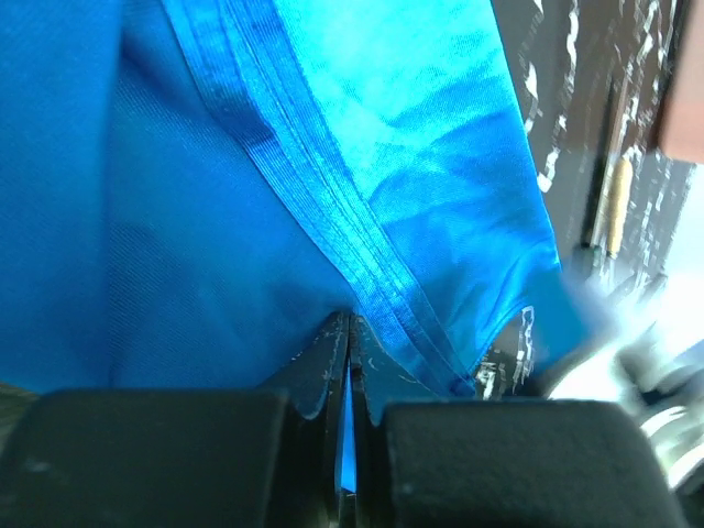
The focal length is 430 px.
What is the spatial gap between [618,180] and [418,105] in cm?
24.0

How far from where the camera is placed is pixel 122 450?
0.03 meters

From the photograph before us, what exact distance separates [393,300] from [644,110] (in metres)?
0.28

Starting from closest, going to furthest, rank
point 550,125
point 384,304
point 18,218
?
point 18,218, point 384,304, point 550,125

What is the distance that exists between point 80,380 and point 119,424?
0.08 meters

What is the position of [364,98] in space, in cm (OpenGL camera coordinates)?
(0.3, 4.9, -12.4)

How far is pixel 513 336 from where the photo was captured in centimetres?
27.7

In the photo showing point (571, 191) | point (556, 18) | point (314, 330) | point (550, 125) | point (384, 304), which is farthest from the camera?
point (571, 191)

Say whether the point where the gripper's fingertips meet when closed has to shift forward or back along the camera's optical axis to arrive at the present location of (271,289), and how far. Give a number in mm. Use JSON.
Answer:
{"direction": "back", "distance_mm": 27}

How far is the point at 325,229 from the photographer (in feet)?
0.42

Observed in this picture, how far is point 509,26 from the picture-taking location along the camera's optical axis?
0.17 metres

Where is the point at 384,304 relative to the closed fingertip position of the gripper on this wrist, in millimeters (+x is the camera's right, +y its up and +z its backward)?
(13, 6, -3)

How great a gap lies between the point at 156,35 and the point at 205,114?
0.02m

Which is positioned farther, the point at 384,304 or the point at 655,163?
the point at 655,163

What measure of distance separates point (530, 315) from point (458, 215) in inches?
5.65

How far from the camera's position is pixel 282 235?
120 mm

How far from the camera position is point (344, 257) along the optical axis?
13.5cm

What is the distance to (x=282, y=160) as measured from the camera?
0.11m

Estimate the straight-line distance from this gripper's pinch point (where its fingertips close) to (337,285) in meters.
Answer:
0.02

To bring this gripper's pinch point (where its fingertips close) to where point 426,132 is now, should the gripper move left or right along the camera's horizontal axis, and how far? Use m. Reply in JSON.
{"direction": "right", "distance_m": 0.026}

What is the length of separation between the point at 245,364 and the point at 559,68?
0.20 m

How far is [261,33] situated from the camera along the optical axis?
0.10m

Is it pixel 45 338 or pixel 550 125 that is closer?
pixel 45 338

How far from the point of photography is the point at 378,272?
0.14 meters

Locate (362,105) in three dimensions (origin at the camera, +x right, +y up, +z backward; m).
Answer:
(0.003, 0.047, -0.124)

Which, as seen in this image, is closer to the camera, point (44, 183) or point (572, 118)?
point (44, 183)

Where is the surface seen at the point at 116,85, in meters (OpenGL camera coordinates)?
(-0.048, 0.037, -0.086)
